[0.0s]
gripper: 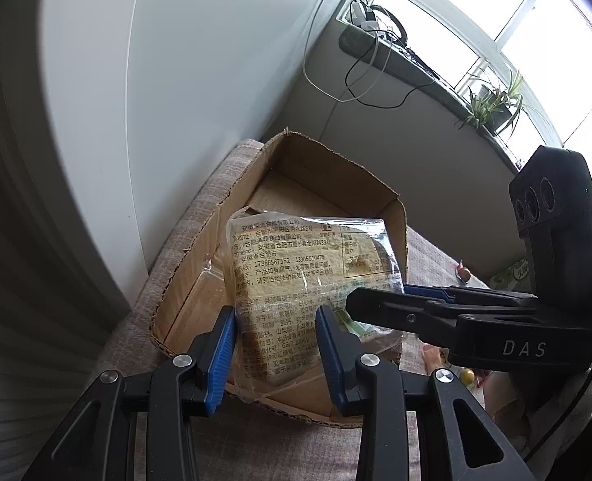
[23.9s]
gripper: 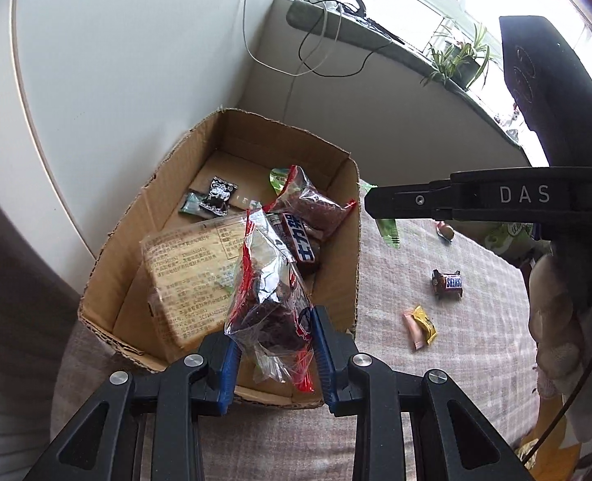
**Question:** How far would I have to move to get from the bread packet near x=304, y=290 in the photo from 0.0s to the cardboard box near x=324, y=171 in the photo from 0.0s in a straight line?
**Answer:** Best guess: 20.9 cm.

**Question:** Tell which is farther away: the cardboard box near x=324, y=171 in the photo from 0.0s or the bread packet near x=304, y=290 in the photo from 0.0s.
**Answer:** I'd go with the cardboard box.

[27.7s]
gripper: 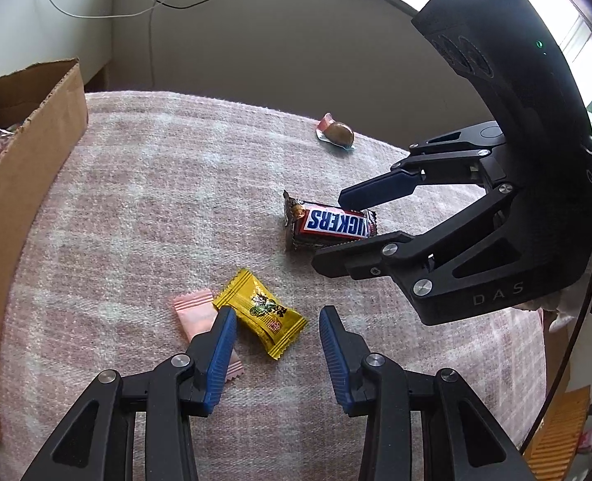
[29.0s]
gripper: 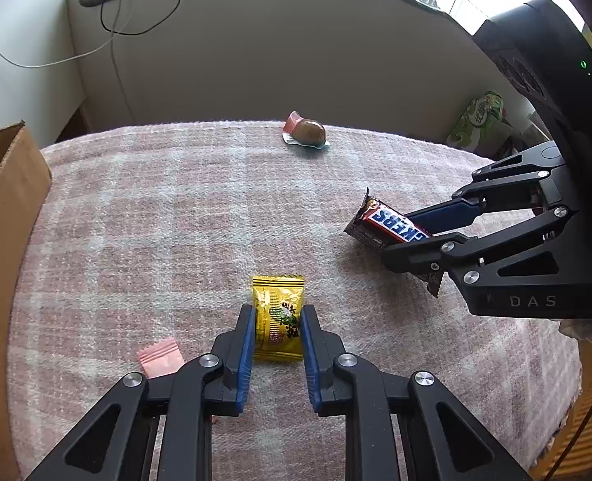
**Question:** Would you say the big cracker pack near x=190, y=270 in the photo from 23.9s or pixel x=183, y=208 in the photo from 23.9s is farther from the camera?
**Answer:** That's pixel x=183, y=208 in the photo from 23.9s.

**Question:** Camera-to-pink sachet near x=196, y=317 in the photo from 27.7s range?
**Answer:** I'd say 11.6 cm.

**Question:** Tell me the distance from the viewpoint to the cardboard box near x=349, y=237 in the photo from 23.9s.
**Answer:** Roughly 22.2 cm.

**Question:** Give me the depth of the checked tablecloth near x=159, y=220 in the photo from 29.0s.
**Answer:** It's roughly 14.3 cm from the lens.

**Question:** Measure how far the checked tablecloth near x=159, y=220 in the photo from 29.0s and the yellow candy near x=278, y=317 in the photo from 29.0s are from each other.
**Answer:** I'd say 9.6 cm.

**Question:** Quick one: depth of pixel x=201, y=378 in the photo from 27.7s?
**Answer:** About 6.8 cm.

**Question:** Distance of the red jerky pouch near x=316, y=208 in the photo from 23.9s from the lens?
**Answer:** I'd estimate 22.8 cm.

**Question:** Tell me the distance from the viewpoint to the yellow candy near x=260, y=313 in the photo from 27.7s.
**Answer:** Looks like 12.4 cm.

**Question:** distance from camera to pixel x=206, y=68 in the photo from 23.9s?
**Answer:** Somewhere near 28.5 cm.

